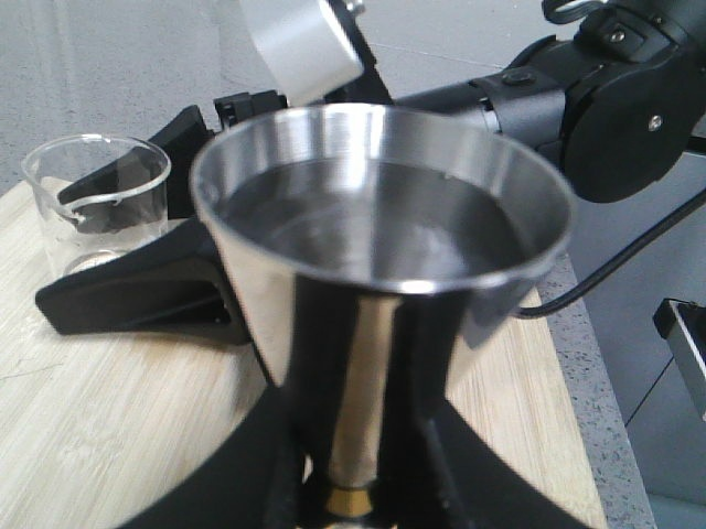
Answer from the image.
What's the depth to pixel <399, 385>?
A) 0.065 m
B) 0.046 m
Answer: A)
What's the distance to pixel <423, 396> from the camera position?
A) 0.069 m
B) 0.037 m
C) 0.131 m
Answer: A)
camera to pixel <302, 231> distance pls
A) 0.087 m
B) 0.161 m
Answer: A)
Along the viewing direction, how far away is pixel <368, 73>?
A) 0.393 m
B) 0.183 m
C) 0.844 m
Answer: B)
